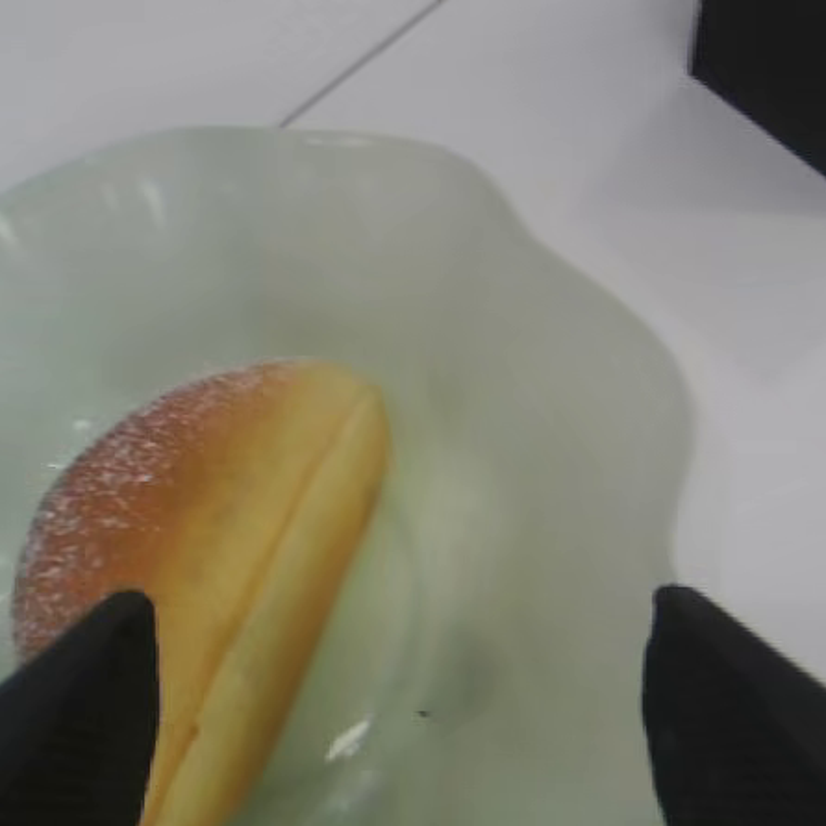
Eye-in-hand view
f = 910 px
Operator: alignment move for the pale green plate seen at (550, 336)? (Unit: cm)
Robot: right: 3.9 centimeters / up: 0.9 centimeters
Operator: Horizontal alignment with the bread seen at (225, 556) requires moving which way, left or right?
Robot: left
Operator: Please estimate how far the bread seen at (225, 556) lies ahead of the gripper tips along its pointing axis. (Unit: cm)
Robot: about 6.6 centimeters
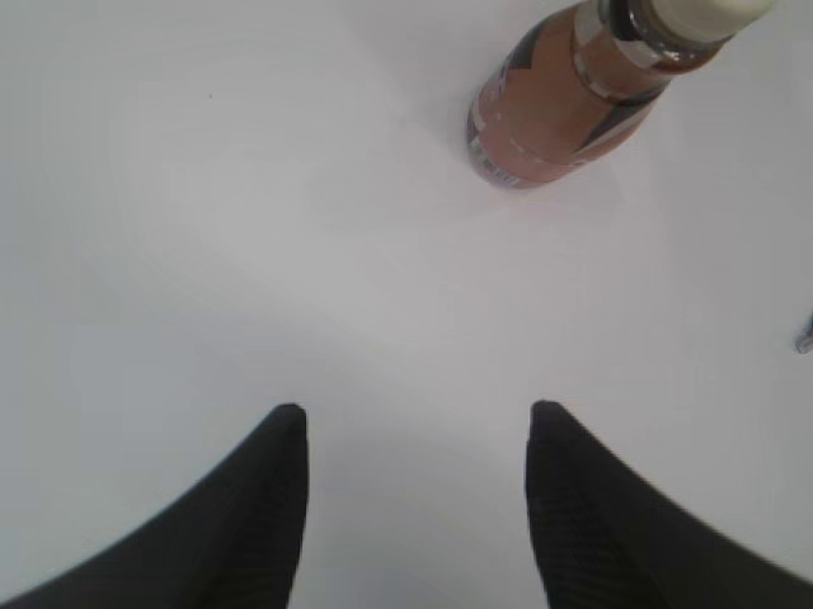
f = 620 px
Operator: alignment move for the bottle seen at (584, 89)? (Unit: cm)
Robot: right: 5.6 centimeters / up: 5.9 centimeters
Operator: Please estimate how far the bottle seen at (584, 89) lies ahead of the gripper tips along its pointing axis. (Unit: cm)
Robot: about 11.5 centimeters
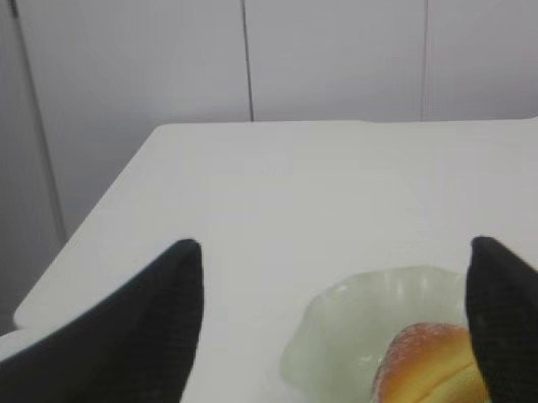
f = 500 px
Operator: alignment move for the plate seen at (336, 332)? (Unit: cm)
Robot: right: 0.4 centimeters / down: 21.1 centimeters
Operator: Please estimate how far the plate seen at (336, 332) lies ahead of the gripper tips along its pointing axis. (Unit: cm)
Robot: about 21.6 centimeters
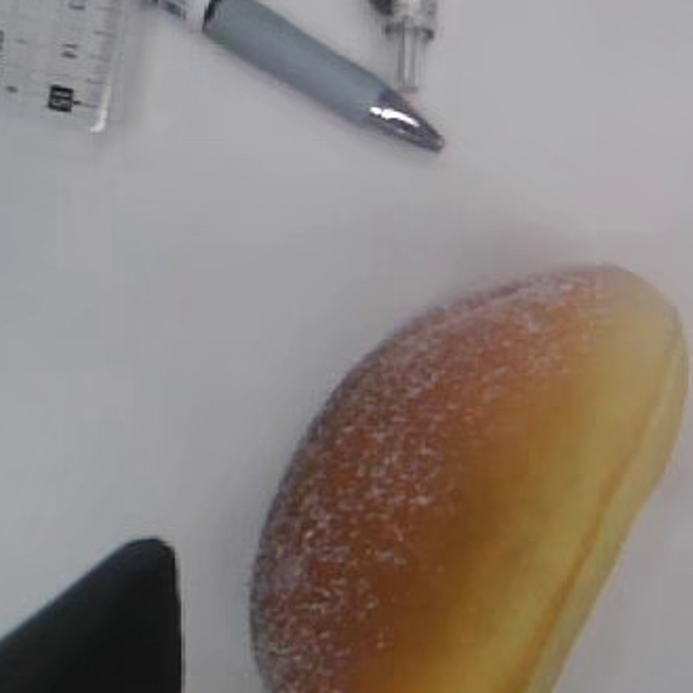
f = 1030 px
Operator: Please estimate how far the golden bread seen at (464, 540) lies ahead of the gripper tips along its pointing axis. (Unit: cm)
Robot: about 4.4 centimeters
